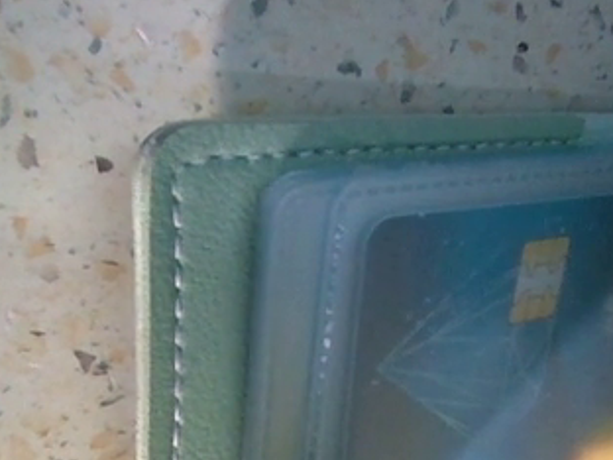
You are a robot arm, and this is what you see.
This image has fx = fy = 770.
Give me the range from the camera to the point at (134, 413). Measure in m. 0.084 meters
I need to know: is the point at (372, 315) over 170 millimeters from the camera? no
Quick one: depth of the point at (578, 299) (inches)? 4.1 inches
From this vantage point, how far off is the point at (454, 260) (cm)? 9.2 centimeters
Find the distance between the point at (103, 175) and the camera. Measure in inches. 3.0 inches
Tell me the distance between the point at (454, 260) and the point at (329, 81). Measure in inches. 1.0 inches
